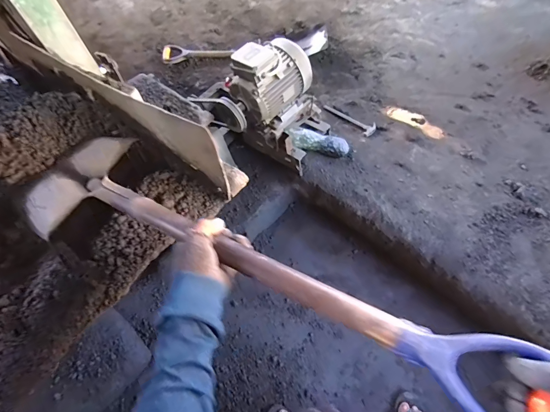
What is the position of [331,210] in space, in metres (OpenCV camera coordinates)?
(0.238, 0.021, 1.369)

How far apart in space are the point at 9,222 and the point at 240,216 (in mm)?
851

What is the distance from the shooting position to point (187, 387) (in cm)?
37.0

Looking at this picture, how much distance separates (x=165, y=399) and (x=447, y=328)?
1.163 m

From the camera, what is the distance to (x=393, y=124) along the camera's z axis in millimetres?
1485

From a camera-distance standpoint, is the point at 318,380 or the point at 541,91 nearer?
the point at 318,380

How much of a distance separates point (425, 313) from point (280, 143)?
86.1 centimetres

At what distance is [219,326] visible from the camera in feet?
1.405

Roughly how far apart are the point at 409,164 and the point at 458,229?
33.0 centimetres

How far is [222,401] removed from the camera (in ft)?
3.813

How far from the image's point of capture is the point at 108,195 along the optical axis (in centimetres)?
54.5

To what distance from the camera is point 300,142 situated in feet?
4.341

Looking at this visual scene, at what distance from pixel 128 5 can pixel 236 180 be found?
2.014 m

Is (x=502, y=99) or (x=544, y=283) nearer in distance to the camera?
(x=544, y=283)

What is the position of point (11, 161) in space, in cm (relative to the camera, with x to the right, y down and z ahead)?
(-48.1, -8.2, 60.5)

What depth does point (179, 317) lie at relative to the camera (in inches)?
15.88

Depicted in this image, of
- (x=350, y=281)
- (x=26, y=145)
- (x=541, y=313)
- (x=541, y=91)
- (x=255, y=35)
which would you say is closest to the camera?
(x=26, y=145)

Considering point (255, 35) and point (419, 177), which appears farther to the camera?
point (255, 35)

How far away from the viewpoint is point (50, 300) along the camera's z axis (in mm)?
520

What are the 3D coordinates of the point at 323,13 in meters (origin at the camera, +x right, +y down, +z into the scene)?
(0.279, -1.108, 1.868)

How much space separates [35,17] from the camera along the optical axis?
668mm

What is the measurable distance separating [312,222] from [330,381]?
0.631 meters

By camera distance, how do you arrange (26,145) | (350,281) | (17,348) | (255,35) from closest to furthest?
(17,348) < (26,145) < (350,281) < (255,35)
